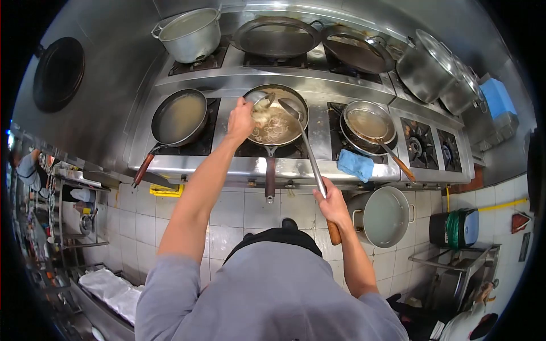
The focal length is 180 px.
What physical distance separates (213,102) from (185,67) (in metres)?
0.283

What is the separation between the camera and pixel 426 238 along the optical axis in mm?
1291

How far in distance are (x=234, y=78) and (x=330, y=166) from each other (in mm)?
632

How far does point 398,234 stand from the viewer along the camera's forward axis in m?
0.792

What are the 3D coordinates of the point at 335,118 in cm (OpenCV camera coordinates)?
(27.8, -24.5, 74.1)

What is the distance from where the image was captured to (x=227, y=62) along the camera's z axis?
27.78 inches

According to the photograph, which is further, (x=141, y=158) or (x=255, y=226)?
(x=255, y=226)

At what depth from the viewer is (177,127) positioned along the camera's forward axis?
0.677 metres

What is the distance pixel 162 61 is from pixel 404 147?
5.090 ft

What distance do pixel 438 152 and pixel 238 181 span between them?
1471 mm

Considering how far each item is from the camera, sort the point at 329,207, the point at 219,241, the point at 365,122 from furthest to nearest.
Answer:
the point at 219,241 → the point at 365,122 → the point at 329,207

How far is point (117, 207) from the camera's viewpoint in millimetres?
1252

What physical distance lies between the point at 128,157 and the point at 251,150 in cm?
66.1

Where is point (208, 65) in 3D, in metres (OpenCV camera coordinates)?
(-0.314, -0.499, 0.666)

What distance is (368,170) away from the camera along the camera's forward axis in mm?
662

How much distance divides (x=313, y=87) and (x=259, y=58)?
29.3cm

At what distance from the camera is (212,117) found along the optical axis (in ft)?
2.386

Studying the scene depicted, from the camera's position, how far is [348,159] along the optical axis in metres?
0.657

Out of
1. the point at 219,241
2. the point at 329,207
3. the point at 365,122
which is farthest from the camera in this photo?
the point at 219,241

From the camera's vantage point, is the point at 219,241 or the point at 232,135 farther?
the point at 219,241

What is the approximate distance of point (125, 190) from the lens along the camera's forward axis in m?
1.281

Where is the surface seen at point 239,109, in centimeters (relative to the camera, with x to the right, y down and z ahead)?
(-9.8, -17.5, 46.2)
